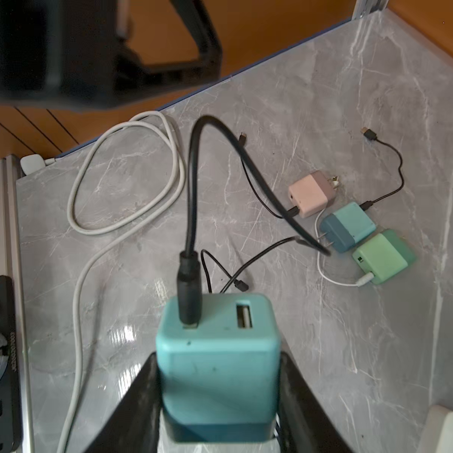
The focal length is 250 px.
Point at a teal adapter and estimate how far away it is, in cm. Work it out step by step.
Pixel: (218, 361)
Edges: (159, 367), (279, 367)
Span in pixels = 279 - 159 = 120 px
Actual span ~ 3.9 cm
Depth = focal length * actual span / span in pixels = 250 * 3.9 / 120 = 8.1 cm
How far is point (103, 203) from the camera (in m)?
0.385
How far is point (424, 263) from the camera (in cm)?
29.0
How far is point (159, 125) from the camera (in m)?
0.430
